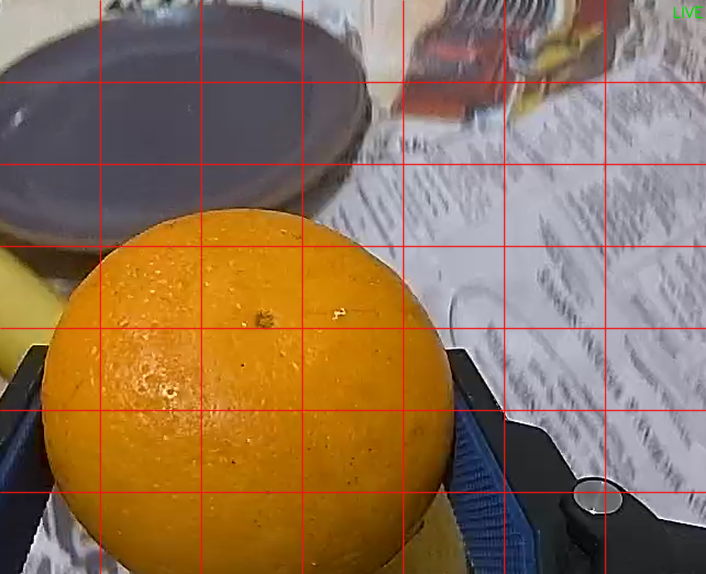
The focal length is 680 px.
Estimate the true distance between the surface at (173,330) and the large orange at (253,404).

About 1.5 cm

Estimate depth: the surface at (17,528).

About 7.9 cm

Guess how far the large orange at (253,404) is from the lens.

About 8.4 cm

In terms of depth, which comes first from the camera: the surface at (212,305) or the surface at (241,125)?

The surface at (212,305)

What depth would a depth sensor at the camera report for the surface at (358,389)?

About 8.8 cm

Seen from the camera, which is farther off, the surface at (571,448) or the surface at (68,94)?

The surface at (68,94)

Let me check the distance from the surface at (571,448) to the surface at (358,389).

About 13.5 cm

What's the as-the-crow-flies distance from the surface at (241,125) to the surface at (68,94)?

About 9.9 cm

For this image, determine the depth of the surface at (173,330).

About 8.8 cm

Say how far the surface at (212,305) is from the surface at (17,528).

About 4.1 cm

